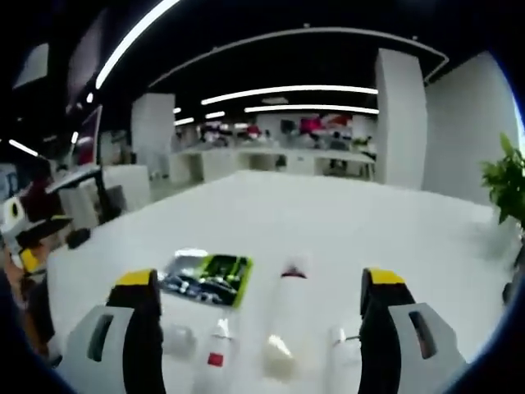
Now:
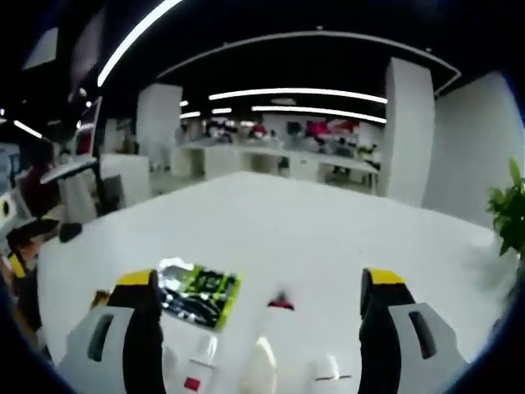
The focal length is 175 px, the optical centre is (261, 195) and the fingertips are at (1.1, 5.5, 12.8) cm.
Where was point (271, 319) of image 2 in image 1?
[286, 290]
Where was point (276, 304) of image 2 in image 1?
[288, 274]
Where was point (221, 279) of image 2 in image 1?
[234, 262]
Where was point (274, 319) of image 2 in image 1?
[288, 289]
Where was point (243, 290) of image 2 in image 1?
[255, 270]
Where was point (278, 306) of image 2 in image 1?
[291, 275]
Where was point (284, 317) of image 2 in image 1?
[298, 286]
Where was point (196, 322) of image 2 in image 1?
[214, 302]
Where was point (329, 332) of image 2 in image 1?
[340, 300]
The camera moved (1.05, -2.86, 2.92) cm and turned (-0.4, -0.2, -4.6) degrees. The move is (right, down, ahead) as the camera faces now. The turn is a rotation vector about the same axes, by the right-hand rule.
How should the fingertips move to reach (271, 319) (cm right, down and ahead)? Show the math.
Match in image 1: (286, 290)
Lens distortion: too large to triangulate
Depth by eye ~ 18.2 cm
Right of the camera ~ 1.4 cm
Down from the camera ~ 15.8 cm
Offset = (right, down, depth) - fingertips = (1.4, 15.8, 18.2) - (1.1, 5.5, 12.8) = (0.3, 10.3, 5.4) cm
Between the fingers? no
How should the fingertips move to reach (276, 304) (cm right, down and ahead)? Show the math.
Match in image 1: (288, 274)
Lens distortion: too large to triangulate
Depth by eye ~ 19.1 cm
Right of the camera ~ 1.9 cm
Down from the camera ~ 13.8 cm
Offset = (right, down, depth) - fingertips = (1.9, 13.8, 19.1) - (1.1, 5.5, 12.8) = (0.8, 8.3, 6.3) cm
Between the fingers? no
